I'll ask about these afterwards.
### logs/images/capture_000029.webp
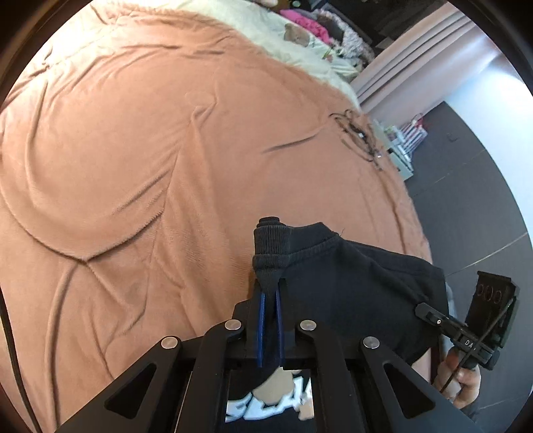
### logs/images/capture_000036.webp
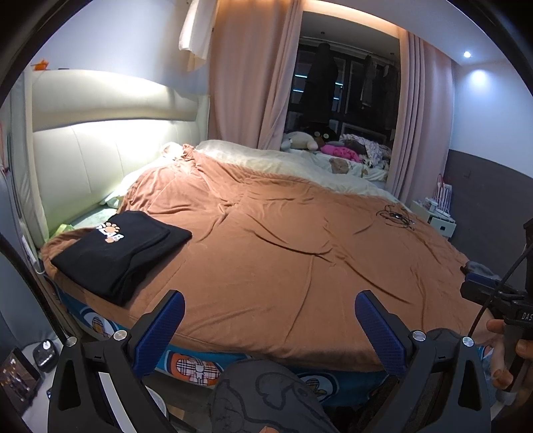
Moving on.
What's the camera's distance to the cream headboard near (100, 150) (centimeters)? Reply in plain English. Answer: Along the camera's viewing axis, the cream headboard near (100, 150) is 58cm out.
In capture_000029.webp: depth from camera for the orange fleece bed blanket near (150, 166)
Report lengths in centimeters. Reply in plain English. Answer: The estimated depth of the orange fleece bed blanket near (150, 166) from the camera is 18cm.
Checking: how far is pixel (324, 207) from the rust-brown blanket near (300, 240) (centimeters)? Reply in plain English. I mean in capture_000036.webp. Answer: The distance from pixel (324, 207) to the rust-brown blanket near (300, 240) is 37cm.
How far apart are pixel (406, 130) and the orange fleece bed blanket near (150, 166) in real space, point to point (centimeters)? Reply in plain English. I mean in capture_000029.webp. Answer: The distance from pixel (406, 130) to the orange fleece bed blanket near (150, 166) is 178cm.
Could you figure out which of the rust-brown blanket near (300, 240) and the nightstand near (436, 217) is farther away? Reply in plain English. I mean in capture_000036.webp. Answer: When the rust-brown blanket near (300, 240) and the nightstand near (436, 217) are compared by camera distance, the farther is the nightstand.
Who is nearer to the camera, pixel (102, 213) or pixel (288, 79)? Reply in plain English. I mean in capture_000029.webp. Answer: Looking at pixel (102, 213) and pixel (288, 79), what sits nearer the lens is pixel (102, 213).
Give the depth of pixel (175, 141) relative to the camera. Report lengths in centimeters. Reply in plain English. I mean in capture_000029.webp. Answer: Pixel (175, 141) has a depth from the camera of 21cm.
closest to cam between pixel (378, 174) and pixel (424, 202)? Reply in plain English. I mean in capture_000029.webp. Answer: Checking pixel (378, 174) against pixel (424, 202), the one with less depth is pixel (378, 174).
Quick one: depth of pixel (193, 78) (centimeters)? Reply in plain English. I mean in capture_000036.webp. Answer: The camera is separated from pixel (193, 78) by 132cm.
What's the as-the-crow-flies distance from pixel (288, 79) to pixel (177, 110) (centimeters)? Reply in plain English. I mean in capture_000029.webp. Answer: The direct distance between pixel (288, 79) and pixel (177, 110) works out to 43cm.
